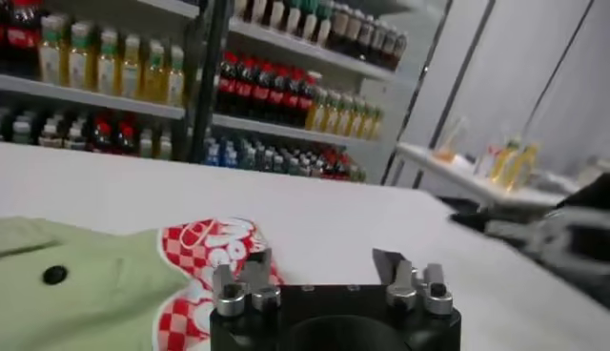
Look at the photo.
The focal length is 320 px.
As the crow flies, the spot at (49, 311) to the shirt at (87, 285) is 1.1 in.
As the crow flies, the spot at (513, 53) to the spot at (185, 322) is 128.2 in.
As the crow flies, the spot at (169, 284) to the spot at (167, 48) is 44.0 in.
As the crow flies, the spot at (248, 105) to the spot at (354, 192) is 31.1 in.
The camera is separated from the shirt at (87, 285) by 9.8 in.
As for the spot at (167, 48) and the spot at (49, 311), the farther away is the spot at (167, 48).
